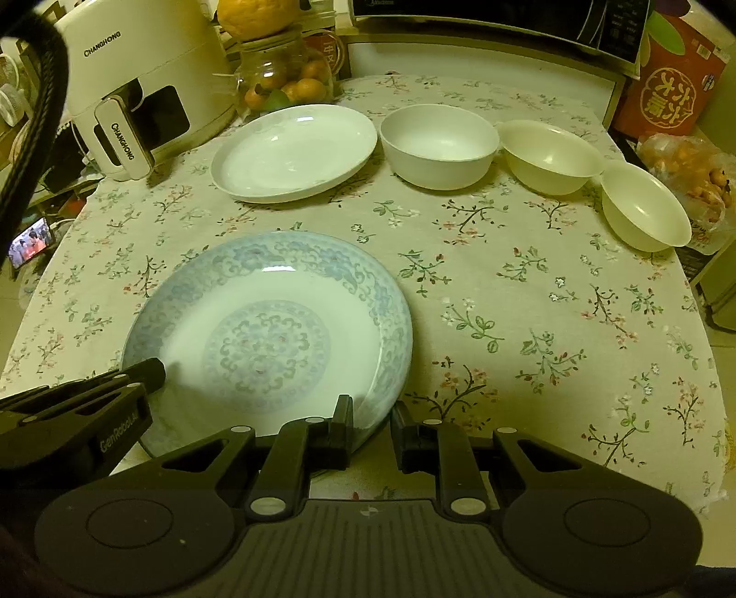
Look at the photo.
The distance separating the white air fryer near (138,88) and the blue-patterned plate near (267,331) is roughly 37 cm.
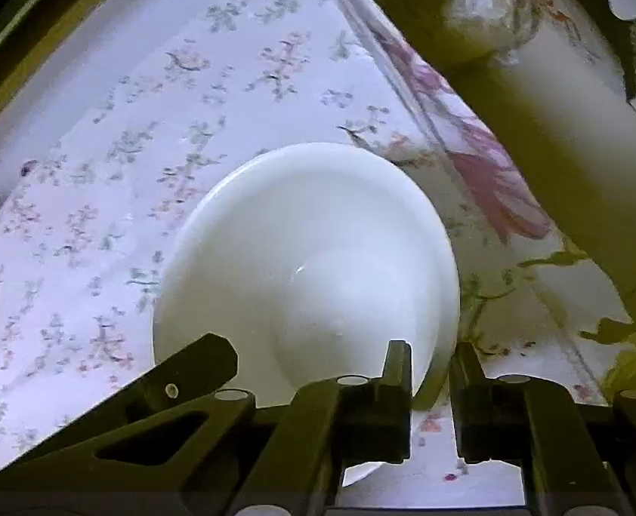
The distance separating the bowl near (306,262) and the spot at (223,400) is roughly 11 cm.
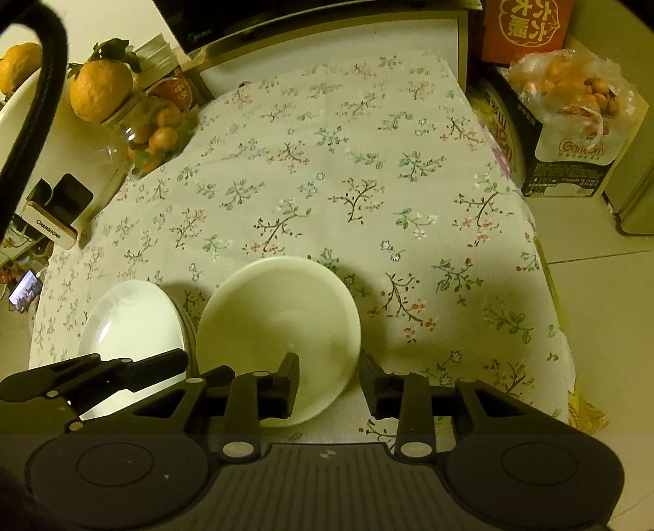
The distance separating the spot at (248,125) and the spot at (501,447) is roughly 46 cm.
